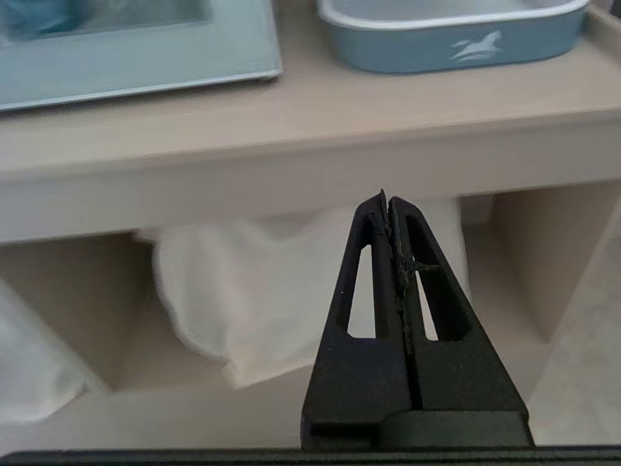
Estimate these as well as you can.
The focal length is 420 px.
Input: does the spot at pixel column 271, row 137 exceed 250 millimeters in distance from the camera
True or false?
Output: true
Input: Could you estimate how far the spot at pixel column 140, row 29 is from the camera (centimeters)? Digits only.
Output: 46.6
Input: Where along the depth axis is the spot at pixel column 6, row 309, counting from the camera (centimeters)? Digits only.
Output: 61.6
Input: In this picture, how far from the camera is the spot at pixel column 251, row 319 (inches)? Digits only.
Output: 29.9
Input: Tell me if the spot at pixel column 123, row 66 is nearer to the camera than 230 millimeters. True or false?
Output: false
